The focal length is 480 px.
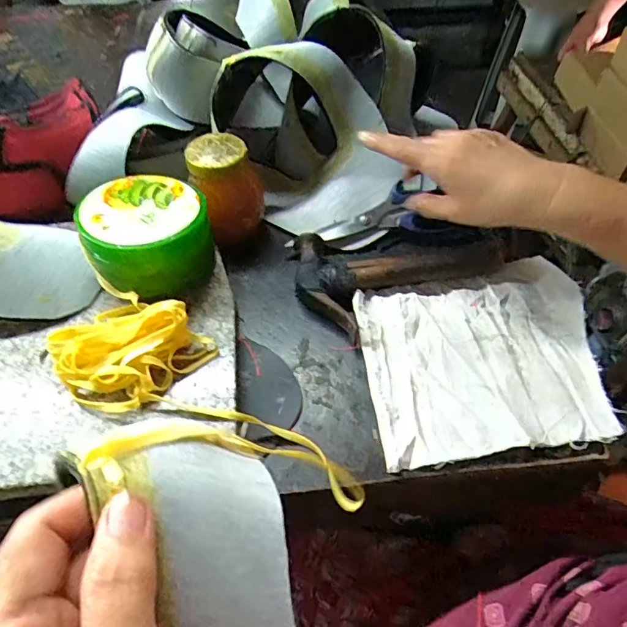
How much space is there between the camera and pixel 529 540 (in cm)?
47.2

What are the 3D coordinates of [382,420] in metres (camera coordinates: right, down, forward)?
(0.050, 0.078, 0.352)

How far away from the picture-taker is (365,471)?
1.092 ft

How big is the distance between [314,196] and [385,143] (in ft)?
0.391

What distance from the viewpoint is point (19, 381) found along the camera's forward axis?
0.366 meters

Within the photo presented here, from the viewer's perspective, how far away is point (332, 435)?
34.9 centimetres

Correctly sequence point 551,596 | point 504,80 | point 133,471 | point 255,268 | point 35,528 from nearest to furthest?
point 35,528
point 133,471
point 551,596
point 255,268
point 504,80

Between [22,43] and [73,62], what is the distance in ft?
0.482

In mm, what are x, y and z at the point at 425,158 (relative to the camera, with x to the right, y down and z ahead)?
(88, -122, 383)

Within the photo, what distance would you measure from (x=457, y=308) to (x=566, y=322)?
90 millimetres

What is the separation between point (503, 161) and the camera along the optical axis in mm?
365

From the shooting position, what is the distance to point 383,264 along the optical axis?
0.427m

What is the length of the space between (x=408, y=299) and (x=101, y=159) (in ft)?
1.045

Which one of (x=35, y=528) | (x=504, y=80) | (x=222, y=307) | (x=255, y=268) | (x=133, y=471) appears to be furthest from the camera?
(x=504, y=80)

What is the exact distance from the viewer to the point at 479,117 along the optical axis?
1.909 metres

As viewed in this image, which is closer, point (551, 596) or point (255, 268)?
point (551, 596)

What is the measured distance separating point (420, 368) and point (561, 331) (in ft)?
0.413

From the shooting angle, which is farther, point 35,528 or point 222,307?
point 222,307

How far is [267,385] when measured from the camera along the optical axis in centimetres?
37.8

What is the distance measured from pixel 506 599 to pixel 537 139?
46.54 inches

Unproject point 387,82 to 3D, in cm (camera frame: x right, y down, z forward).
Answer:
(7.8, -24.3, 50.9)

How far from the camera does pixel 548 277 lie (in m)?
0.435

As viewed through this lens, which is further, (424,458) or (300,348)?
(300,348)
